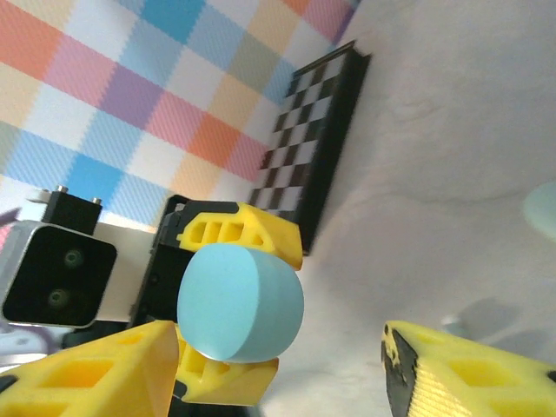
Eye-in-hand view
[request] Which of the two, point [421, 280] or point [208, 150], is further from the camera?
[reply] Point [208, 150] is the farther one.
[request] Which of the two, point [303, 322] or point [155, 302], is further from the camera?
[reply] Point [303, 322] is the farther one.
[request] Which of the two, point [194, 75] or point [522, 323], is further from the camera?
[reply] Point [194, 75] is the farther one.
[request] How much distance separates the camera from point [362, 264] in cm?
[reply] That's 42.4 cm.
[request] Q: distance between point [208, 150] and point [194, 75] in cm?
[reply] Close to 14.8 cm.
